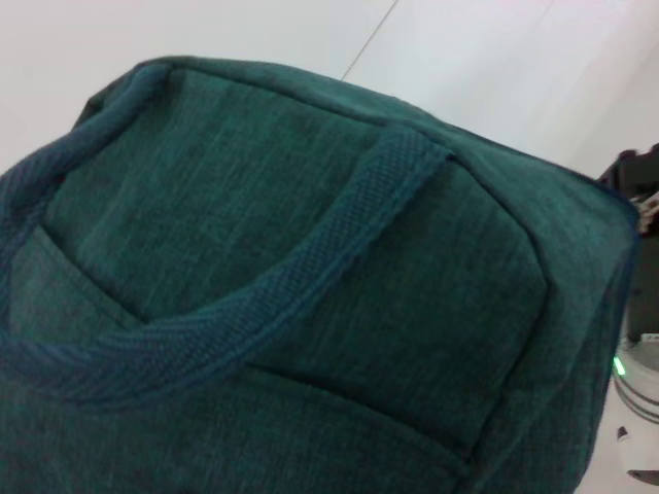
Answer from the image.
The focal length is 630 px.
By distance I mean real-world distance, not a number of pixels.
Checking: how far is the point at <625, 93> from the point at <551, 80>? 0.573 metres.
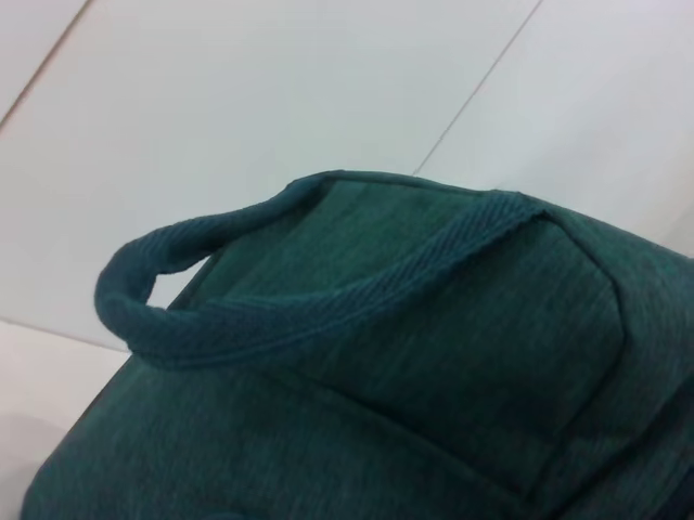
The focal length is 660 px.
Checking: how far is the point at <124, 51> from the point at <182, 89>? 0.050 metres.
